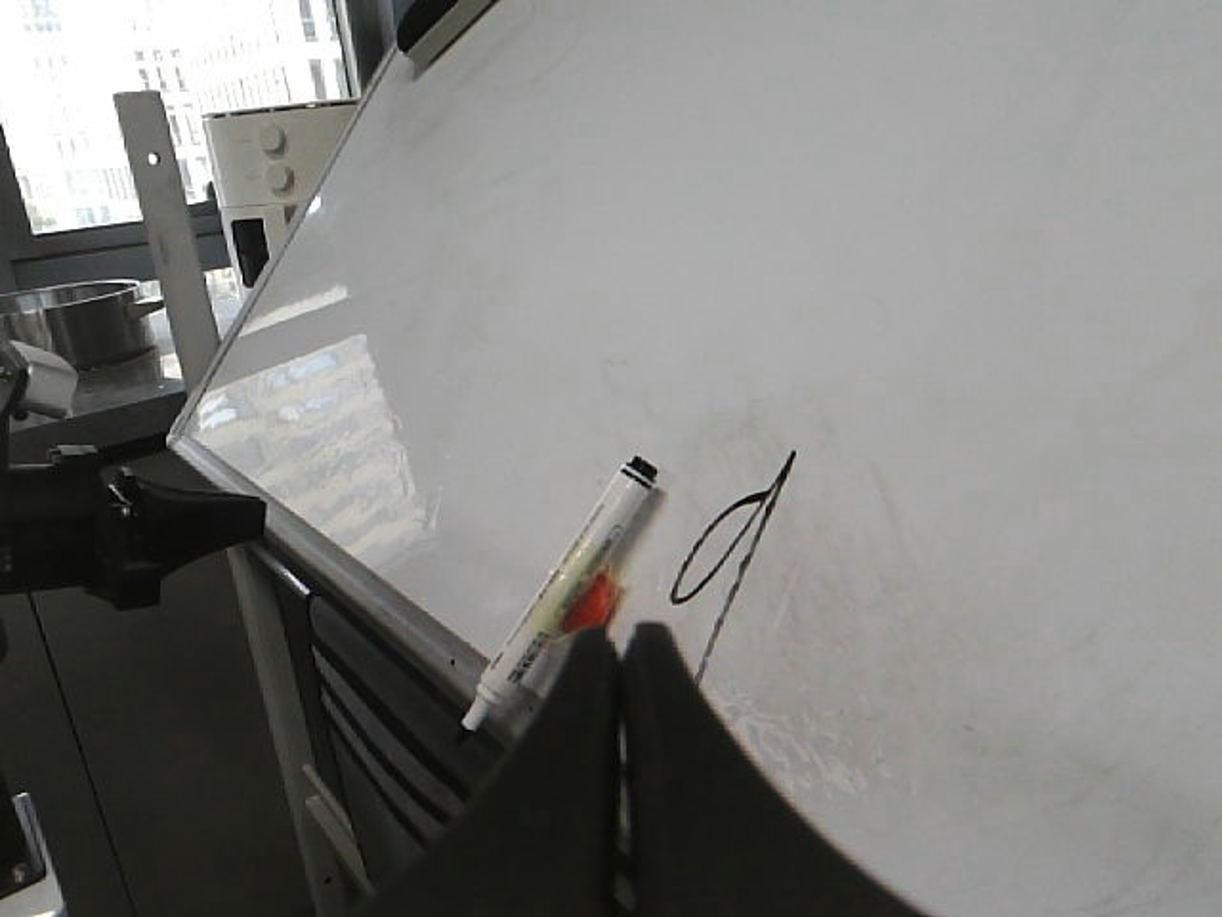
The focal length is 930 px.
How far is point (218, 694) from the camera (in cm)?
111.1
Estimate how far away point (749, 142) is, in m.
0.458
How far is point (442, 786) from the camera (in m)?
0.598
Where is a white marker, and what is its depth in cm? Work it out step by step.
Pixel: (625, 495)
Edge pixels: (470, 728), (648, 464)
Apparent size = sqrt((648 - 470)**2 + (728 - 464)**2) = 318 px
True size ~ 13.1 cm
Distance = focal length * true size / apparent size = 930 * 13.1 / 318 = 38.3 cm
